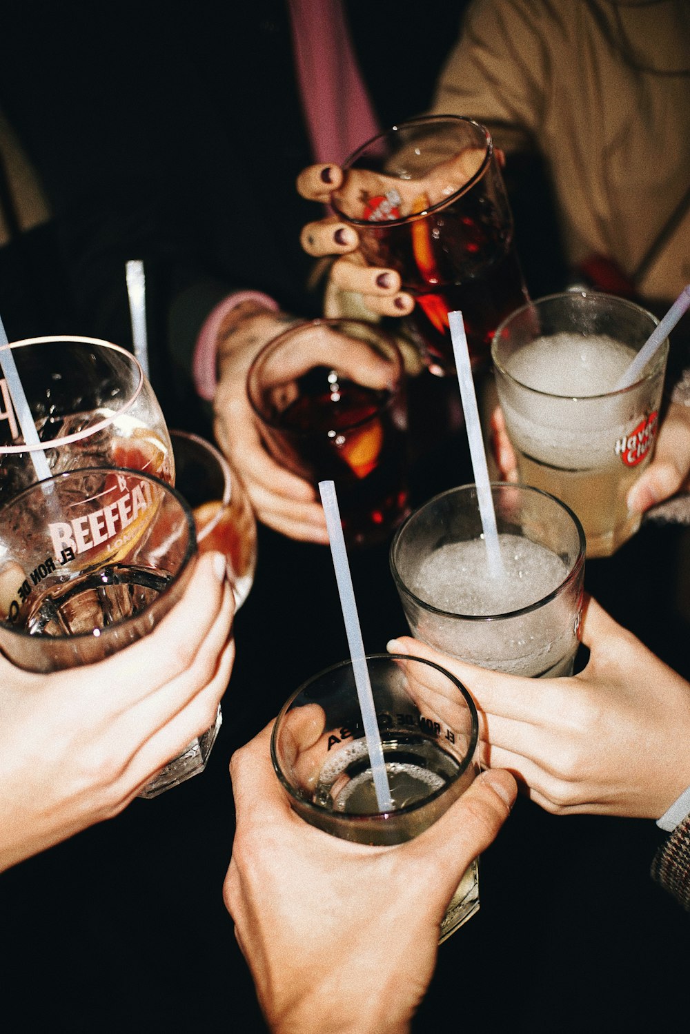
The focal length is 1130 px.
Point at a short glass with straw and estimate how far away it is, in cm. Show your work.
Pixel: (377, 746)
Endpoints: (330, 498), (441, 938)
Size in the image = sqrt((441 - 330)^2 + (938 - 498)^2) = 454 px
Actual size ≈ 18.1 cm
Depth = focal length * actual size / size in the image = 1130 * 18.1 / 454 = 45.1 cm
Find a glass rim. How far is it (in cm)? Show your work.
Pixel: (395, 811)
Endpoints: (275, 771), (476, 713)
Size in the image = sqrt((476 - 275)^2 + (771 - 713)^2) = 209 px
Actual size ≈ 7.6 cm
Depth = focal length * actual size / size in the image = 1130 * 7.6 / 209 = 41.1 cm
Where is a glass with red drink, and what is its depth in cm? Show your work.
Pixel: (437, 229)
Endpoints: (401, 123), (484, 363)
Size in the image = sqrt((484 - 401)^2 + (363 - 123)^2) = 254 px
Actual size ≈ 12.7 cm
Depth = focal length * actual size / size in the image = 1130 * 12.7 / 254 = 56.5 cm
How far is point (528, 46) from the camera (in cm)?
78.6
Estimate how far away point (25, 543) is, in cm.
43.7
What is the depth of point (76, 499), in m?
0.428
